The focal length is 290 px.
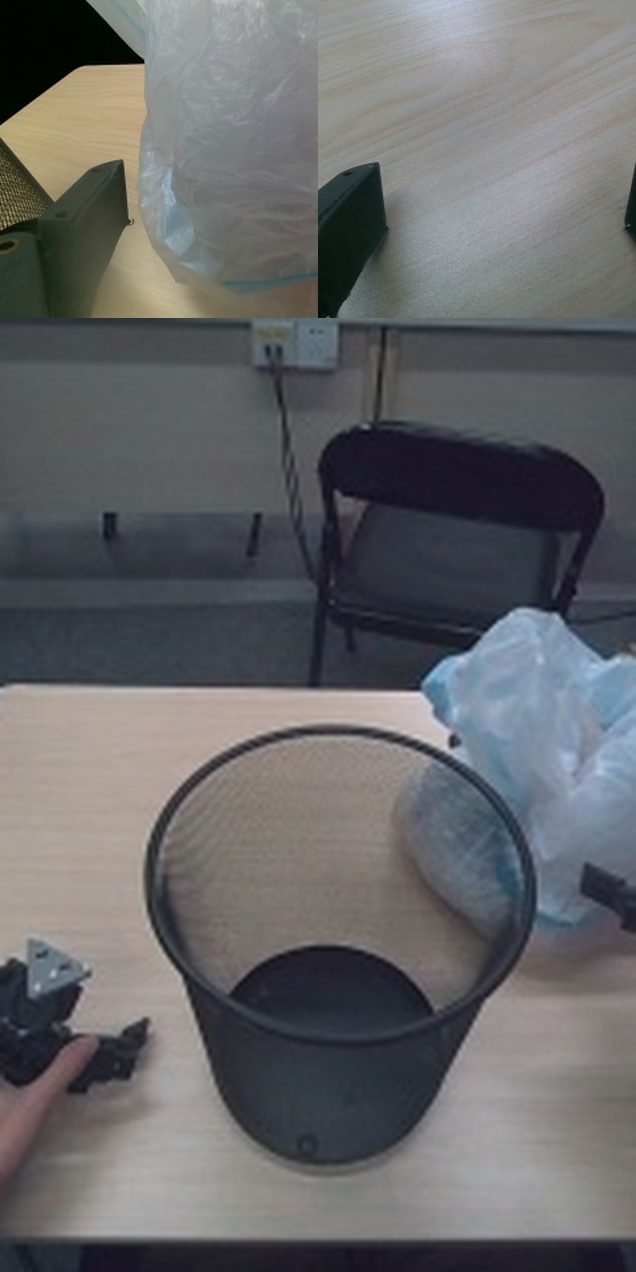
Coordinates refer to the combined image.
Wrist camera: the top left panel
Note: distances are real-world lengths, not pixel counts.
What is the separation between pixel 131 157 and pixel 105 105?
174 millimetres

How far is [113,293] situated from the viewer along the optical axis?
255mm

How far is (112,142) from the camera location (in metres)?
0.429

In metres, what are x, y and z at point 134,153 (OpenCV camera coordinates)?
(-0.030, -0.008, 0.390)

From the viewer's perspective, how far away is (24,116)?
2.021 ft

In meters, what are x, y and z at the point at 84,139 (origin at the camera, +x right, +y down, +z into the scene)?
(-0.111, -0.029, 0.462)

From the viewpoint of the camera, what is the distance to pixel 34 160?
18.50 inches

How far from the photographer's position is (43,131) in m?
0.533

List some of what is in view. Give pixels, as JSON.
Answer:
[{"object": "bag", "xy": [265, 153]}]

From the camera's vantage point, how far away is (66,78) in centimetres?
69.3

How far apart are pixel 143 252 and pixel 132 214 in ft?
0.166

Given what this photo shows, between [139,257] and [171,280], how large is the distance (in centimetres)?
4.1

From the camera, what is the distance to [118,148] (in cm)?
41.0

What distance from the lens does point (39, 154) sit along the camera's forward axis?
1.579 ft
